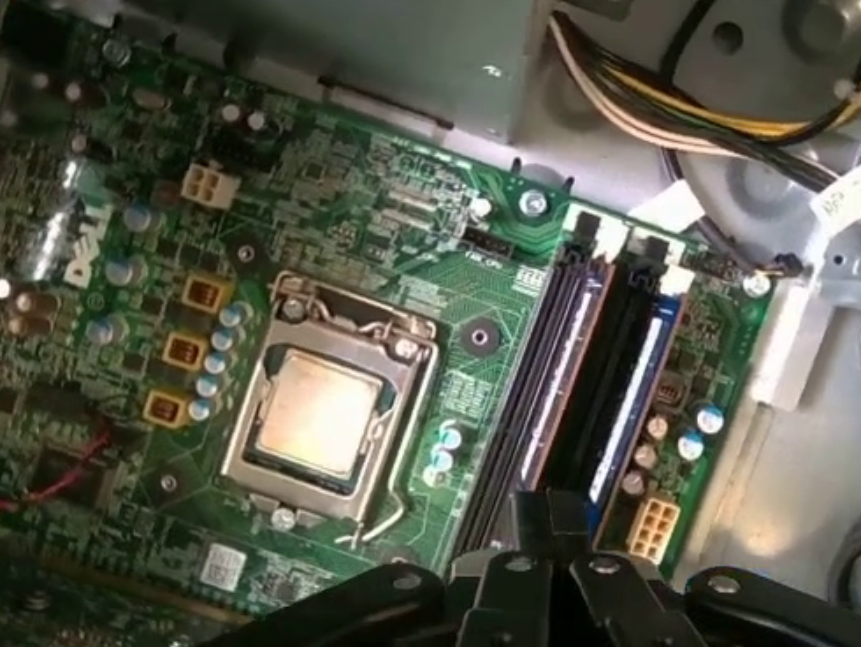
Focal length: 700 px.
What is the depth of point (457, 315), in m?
0.211
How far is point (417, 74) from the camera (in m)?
0.167
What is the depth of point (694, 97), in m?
0.218
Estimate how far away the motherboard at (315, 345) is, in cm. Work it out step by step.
True span ~ 15.7 cm
Edge pixels: (225, 619), (387, 131)
Span in the image = sqrt((387 - 225)**2 + (619 - 131)**2) = 514 px
Depth = focal length * true span / span in the image = 700 * 15.7 / 514 = 21.4 cm
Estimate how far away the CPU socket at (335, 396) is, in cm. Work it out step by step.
True span ~ 6.8 cm
Edge pixels: (302, 512), (364, 297)
Span in the image = sqrt((364 - 302)**2 + (512 - 297)**2) = 224 px
Depth = focal length * true span / span in the image = 700 * 6.8 / 224 = 21.2 cm
